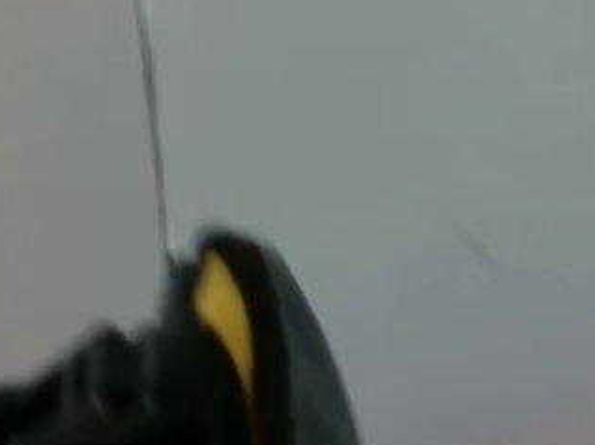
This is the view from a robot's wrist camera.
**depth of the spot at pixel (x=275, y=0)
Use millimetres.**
850 millimeters

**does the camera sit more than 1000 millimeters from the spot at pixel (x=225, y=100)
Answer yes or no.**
No

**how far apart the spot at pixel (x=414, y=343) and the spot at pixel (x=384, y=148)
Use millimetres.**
146 millimeters

